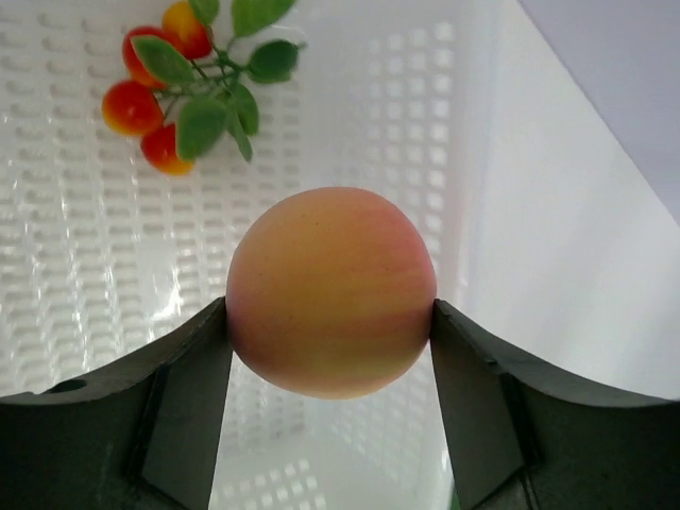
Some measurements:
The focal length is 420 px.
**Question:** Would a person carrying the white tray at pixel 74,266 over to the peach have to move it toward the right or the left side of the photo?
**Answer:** Right.

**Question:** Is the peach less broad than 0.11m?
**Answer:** Yes.

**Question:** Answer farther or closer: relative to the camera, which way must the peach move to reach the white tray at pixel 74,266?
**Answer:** Farther.

